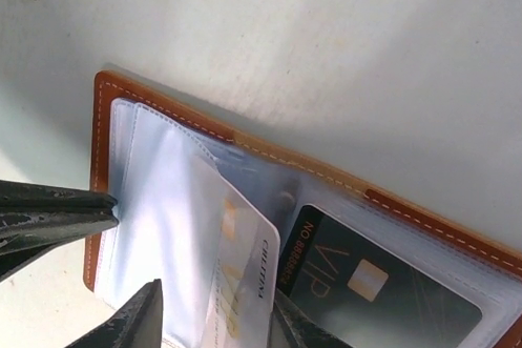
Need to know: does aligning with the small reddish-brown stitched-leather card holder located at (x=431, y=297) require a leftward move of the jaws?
No

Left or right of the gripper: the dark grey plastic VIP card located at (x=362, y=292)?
Right

